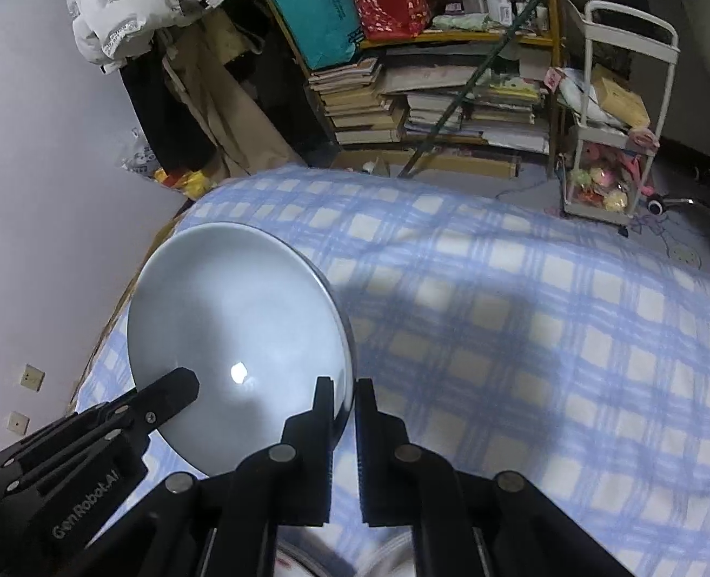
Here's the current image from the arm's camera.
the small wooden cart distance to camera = not in this picture
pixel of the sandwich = no sandwich in view
